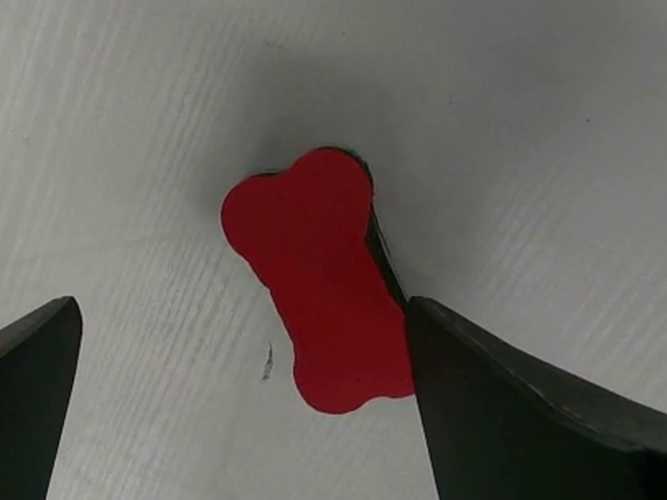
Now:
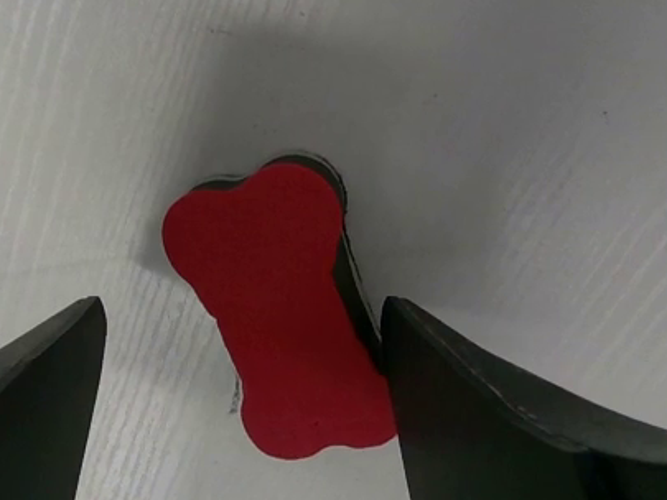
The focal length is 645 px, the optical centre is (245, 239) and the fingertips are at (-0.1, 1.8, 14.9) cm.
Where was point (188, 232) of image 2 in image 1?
[243, 212]
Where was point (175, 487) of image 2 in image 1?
[207, 450]
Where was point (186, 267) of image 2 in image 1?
[241, 242]
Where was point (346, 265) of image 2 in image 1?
[376, 238]
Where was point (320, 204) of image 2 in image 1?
[354, 185]
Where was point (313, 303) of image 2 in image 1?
[348, 269]
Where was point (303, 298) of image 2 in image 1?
[339, 265]
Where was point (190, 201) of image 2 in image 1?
[245, 185]
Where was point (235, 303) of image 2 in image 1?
[283, 273]
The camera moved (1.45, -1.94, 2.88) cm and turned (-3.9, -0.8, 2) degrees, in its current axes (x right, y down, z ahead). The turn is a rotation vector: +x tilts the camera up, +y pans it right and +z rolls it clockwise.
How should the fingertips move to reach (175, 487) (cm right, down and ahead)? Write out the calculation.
In image 1: (207, 450)
Lens distortion: small
Corrected for the turn = (207, 450) rotated by (3.9, 0.8, -2) degrees = (223, 403)
Disparity in y = 403 − 487 = -84 px
Pixels from centre = 403 − 239 = 164 px
Depth = (focal length × move down − pixels from centre × move ahead) / disparity = (645 × (-1.94) − 164 × 2.88) / (-84) = (-1251.3 − 472.32) / (-84) = -1723.62 / (-84) = 20.5 cm
Right of the camera = (x − centre x) × depth / focal length = (175 − 245) × 20.5 / 645 = -2.2 cm
Down from the camera = (y − centre y) × depth / focal length = (487 − 239) × 20.5 / 645 = 7.9 cm
From the fingertips = (right, down, depth) − fingertips = (-2.2, 7.9, 20.5) − (-0.1, 1.8, 14.9) = (-2.1, 6.1, 5.6) cm
If I closed now, would that point be between the fingertips? no
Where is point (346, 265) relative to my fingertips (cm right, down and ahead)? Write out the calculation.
In image 1: (376, 238)
Lens distortion: small
Corrected for the turn = (376, 238) rotated by (3.9, 0.8, -2) degrees = (385, 189)
Disparity in y = 189 − 265 = -76 px
Pixels from centre = 189 − 239 = -50 px
Depth = (focal length × move down − pixels from centre × move ahead) / disparity = (645 × (-1.94) − (-50) × 2.88) / (-76) = (-1251.3 − (-144)) / (-76) = -1107.3 / (-76) = 14.6 cm
Right of the camera = (x − centre x) × depth / focal length = (346 − 245) × 14.6 / 645 = 2.3 cm
Down from the camera = (y − centre y) × depth / focal length = (265 − 239) × 14.6 / 645 = 0.6 cm
From the fingertips = (right, down, depth) − fingertips = (2.3, 0.6, 14.6) − (-0.1, 1.8, 14.9) = (2.4, -1.2, -0.3) cm
If I closed now, would that point be between the fingertips? maybe
